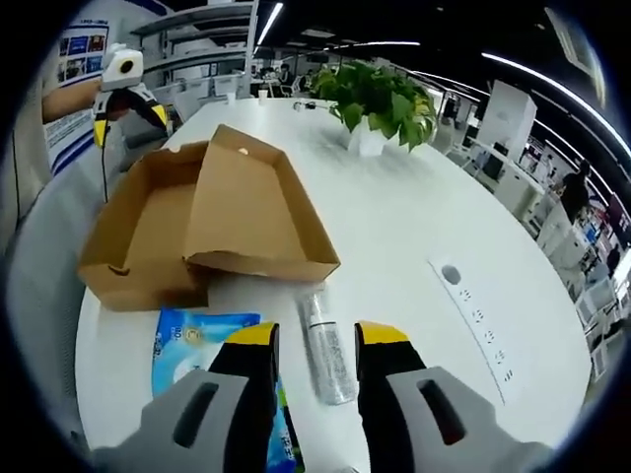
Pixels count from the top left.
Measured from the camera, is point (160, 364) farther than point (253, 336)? Yes.
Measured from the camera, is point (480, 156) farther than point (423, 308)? Yes.
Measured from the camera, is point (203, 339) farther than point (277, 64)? No.
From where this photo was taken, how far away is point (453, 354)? 191 millimetres.
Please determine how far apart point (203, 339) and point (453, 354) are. 285 millimetres.
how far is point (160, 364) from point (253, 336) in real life 129 millimetres.
